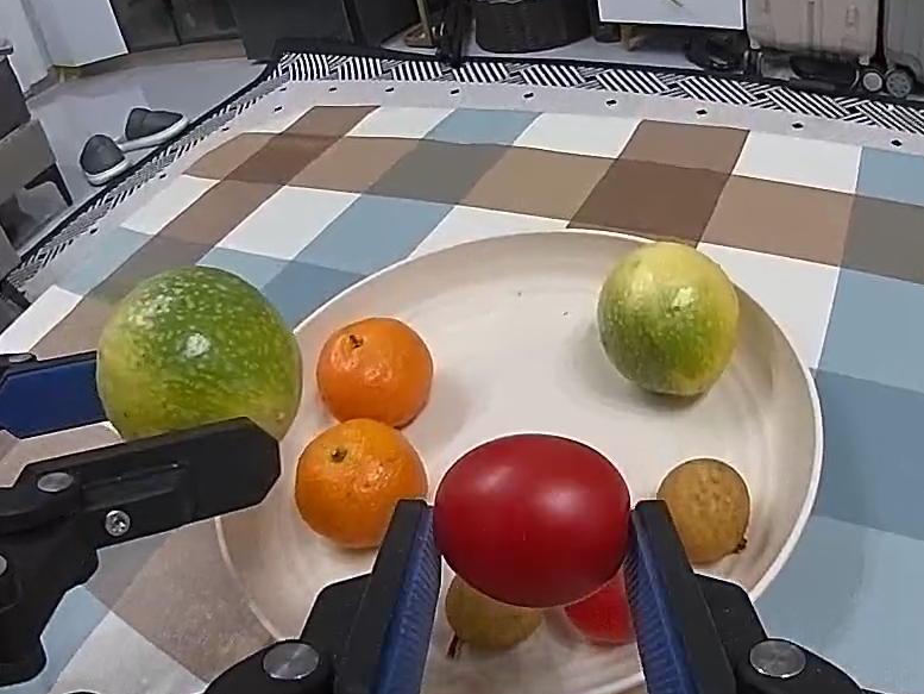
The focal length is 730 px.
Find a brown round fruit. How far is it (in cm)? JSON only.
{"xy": [709, 501], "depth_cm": 21.3}
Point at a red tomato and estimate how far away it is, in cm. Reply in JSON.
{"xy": [530, 512], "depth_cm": 11.8}
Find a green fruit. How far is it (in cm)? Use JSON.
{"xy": [194, 351], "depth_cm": 15.7}
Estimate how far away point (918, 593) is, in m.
0.206
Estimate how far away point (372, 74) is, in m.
2.059
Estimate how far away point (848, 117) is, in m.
1.468
